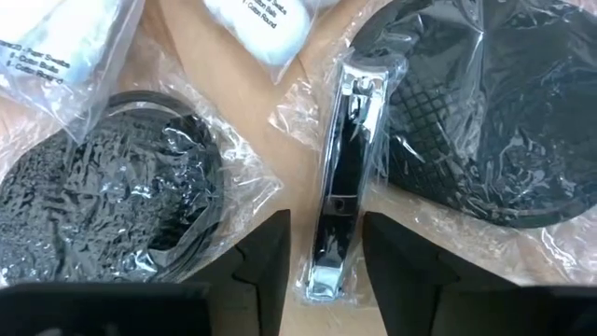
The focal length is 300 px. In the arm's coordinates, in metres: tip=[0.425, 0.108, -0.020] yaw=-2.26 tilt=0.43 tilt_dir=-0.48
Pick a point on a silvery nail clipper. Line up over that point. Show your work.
Silvery nail clipper: at (338, 177)
Where the gripper would land: (328, 221)
Gap right in the picture ~ 0.003 m
Gap up in the picture ~ 0.015 m
Picture right, in the arm's axes = (cos(yaw), sin(yaw)) = (cos(-2.26), sin(-2.26)) = (-0.636, -0.772)
Picture up, in the arm's axes = (-sin(yaw), cos(yaw)) = (0.772, -0.636)
Move = gap right * picture right + gap up * picture up = 0.003 * (-0.636, -0.772) + 0.015 * (0.772, -0.636) = (0.010, -0.012) m
Goal = tip + move = (0.425, 0.108) + (0.010, -0.012) = (0.435, 0.096) m
Distance to move = sqrt(0.010**2 + (-0.012)**2) = 0.016 m
Lined up before the move (within 0.02 m)? 0.016 < 0.02, so yes
